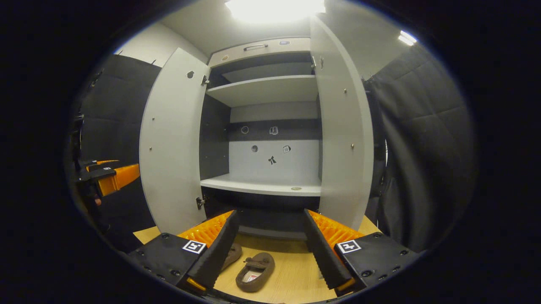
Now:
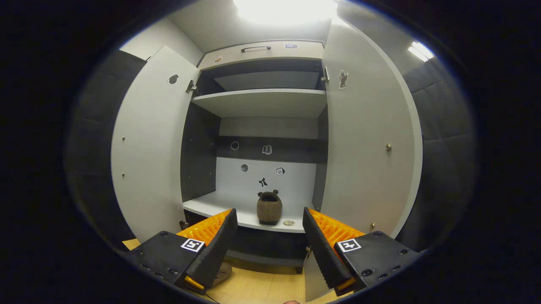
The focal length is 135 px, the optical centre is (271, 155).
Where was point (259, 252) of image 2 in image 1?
[272, 224]
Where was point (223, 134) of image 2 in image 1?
[233, 121]
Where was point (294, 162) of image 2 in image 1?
[299, 140]
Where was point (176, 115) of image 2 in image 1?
[194, 104]
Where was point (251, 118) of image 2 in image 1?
[257, 105]
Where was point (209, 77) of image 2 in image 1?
[217, 73]
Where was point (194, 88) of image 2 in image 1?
[207, 81]
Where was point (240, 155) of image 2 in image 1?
[250, 137]
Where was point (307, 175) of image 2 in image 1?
[311, 150]
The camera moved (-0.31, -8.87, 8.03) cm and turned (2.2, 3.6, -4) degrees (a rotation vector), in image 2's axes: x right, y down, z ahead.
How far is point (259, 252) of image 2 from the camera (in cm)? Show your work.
Same point in image 1: (272, 224)
Lens distortion: too large to triangulate
Depth by eye ≈ 39.3 cm
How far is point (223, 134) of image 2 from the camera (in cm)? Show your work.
Same point in image 1: (233, 121)
Lens distortion: too large to triangulate
Depth by eye ≈ 65.3 cm
